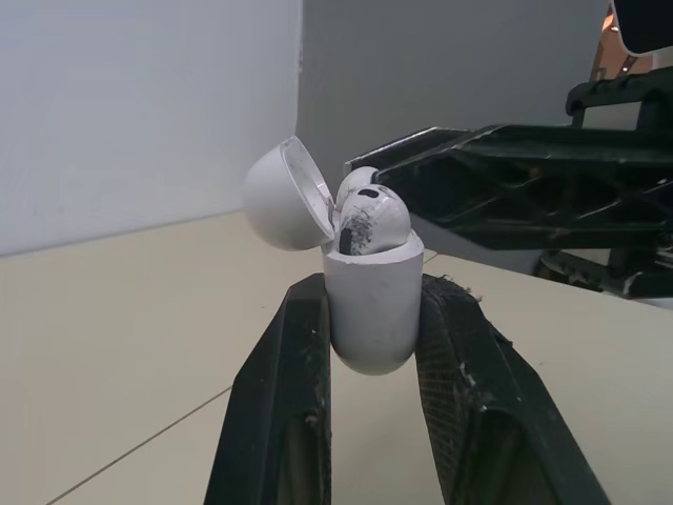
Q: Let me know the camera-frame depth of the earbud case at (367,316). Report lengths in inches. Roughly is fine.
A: Maybe 3 inches.
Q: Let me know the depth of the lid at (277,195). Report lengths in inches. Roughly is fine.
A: Maybe 3 inches.
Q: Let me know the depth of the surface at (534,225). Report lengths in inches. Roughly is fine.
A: Maybe 4 inches.
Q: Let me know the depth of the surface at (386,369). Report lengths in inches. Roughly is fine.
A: Maybe 3 inches.
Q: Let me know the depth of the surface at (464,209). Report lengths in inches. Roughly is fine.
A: Maybe 4 inches.
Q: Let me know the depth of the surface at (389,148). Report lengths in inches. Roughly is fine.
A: Maybe 4 inches.
